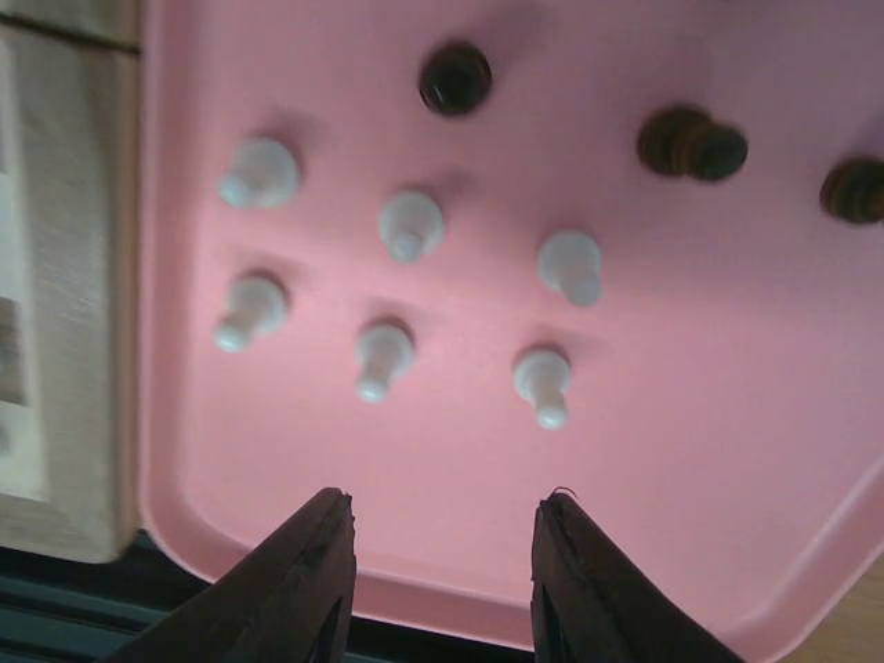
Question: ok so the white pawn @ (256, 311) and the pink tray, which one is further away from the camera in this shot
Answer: the pink tray

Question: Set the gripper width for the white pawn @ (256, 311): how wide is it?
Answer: That'd be about 1.4 cm.

